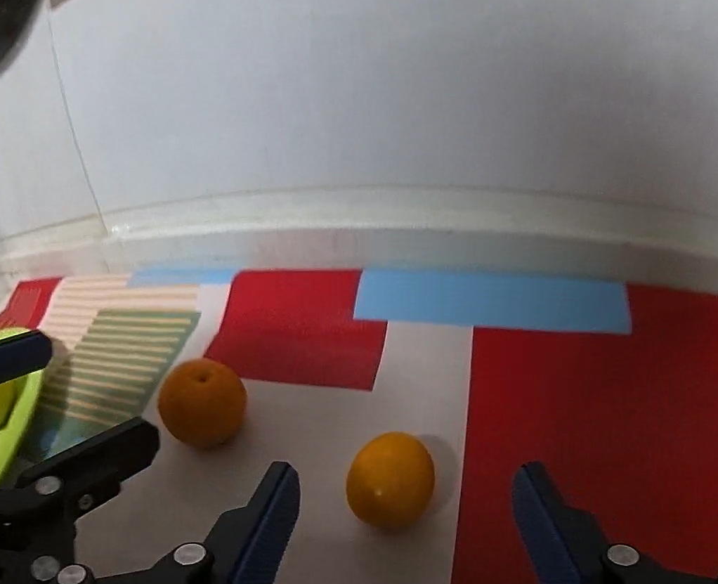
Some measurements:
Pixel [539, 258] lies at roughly 237 millimetres from the camera.
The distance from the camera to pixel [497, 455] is 166 millimetres.
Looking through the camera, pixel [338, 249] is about 268 millimetres away.
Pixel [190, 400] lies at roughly 174 millimetres from the camera.
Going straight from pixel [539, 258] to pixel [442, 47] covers 132 millimetres.
